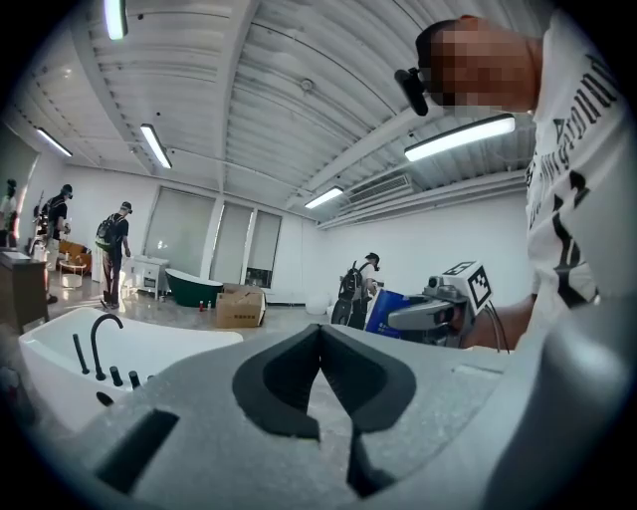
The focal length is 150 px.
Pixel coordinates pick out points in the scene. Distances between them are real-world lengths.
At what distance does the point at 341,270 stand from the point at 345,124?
336.9 centimetres

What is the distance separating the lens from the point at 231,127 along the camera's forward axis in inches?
62.14

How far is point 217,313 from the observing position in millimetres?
2089

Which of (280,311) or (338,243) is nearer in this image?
(280,311)

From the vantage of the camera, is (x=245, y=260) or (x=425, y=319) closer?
(x=425, y=319)

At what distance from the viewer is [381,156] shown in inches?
75.70

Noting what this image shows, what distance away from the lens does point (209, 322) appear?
215.5 cm

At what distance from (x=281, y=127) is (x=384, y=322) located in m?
2.351

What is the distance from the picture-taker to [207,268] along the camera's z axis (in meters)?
3.266

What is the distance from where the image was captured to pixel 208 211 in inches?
131.04

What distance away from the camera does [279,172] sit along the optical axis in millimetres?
2714

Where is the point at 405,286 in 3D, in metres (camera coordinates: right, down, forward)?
(1.657, 0.651, 2.626)

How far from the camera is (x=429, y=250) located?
2.382 meters

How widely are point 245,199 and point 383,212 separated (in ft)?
11.788

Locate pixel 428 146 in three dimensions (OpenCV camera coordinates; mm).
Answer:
(1143, -1108, 1175)

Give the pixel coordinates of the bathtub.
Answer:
(148, 350)

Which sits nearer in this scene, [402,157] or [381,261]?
[402,157]

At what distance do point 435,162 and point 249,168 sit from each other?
2.994m
